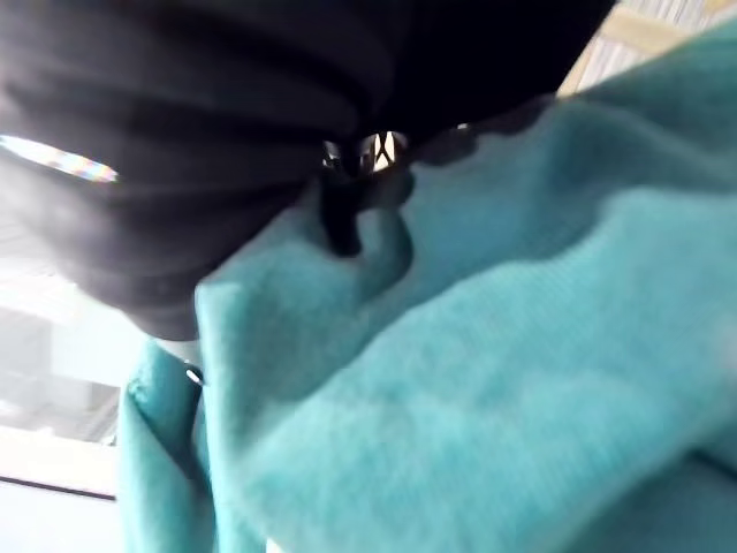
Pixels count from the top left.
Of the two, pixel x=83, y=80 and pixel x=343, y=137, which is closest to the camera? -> pixel x=83, y=80
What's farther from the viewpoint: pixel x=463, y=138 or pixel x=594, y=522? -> pixel x=463, y=138
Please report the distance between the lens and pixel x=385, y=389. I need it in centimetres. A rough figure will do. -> 6
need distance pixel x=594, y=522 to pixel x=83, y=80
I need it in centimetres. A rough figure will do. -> 9
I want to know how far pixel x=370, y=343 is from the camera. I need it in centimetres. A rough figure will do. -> 7
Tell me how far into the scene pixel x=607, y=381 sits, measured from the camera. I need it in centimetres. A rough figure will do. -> 6
